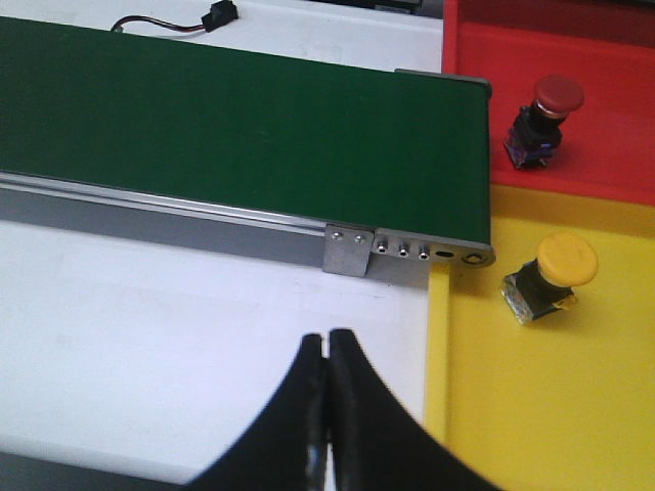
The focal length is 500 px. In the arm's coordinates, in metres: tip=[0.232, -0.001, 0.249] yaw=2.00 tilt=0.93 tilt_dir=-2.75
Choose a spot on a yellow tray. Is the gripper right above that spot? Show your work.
Yellow tray: at (542, 403)
Going straight down, the gripper lands at: (320, 490)
Error right in the picture: about 0.153 m
Error up in the picture: about 0.052 m
Picture right, in the arm's axes = (cos(yaw), sin(yaw)) = (cos(2.00), sin(2.00)) = (-0.416, 0.909)
Picture up, in the arm's axes = (-sin(yaw), cos(yaw)) = (-0.909, -0.416)
Move = error right * picture right + error up * picture up = 0.153 * (-0.416, 0.909) + 0.052 * (-0.909, -0.416) = (-0.111, 0.117) m
Target = tip + move = (0.232, -0.001) + (-0.111, 0.117) = (0.121, 0.116) m
Distance to move = sqrt((-0.111)^2 + 0.117^2) = 0.161 m
Lined up (within 0.02 m)? 0.161 >= 0.02, so no
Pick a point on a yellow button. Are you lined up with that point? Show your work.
Yellow button: at (567, 258)
Going straight down, the gripper lands at: (320, 490)
Error right in the picture: about 0.158 m
Error up in the picture: about 0.124 m
Picture right, in the arm's axes = (cos(yaw), sin(yaw)) = (cos(2.00), sin(2.00)) = (-0.416, 0.909)
Picture up, in the arm's axes = (-sin(yaw), cos(yaw)) = (-0.909, -0.416)
Move = error right * picture right + error up * picture up = 0.158 * (-0.416, 0.909) + 0.124 * (-0.909, -0.416) = (-0.178, 0.092) m
Target = tip + move = (0.232, -0.001) + (-0.178, 0.092) = (0.054, 0.091) m
Distance to move = sqrt((-0.178)^2 + 0.092^2) = 0.200 m
Lined up (within 0.02 m)? 0.200 >= 0.02, so no
